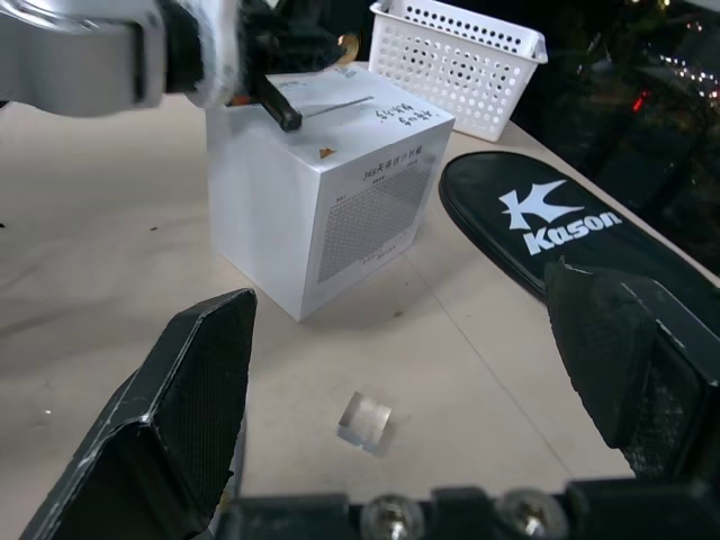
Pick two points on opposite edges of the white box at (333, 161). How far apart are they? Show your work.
Actual size ≈ 21.7 cm
Edge pixels: (214, 243), (423, 101)
Size in the image = √((423 − 214)² + (243 − 101)²) = 253 px
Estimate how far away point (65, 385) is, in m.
0.283
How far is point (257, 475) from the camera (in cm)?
27.1
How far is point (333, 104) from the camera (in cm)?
33.9
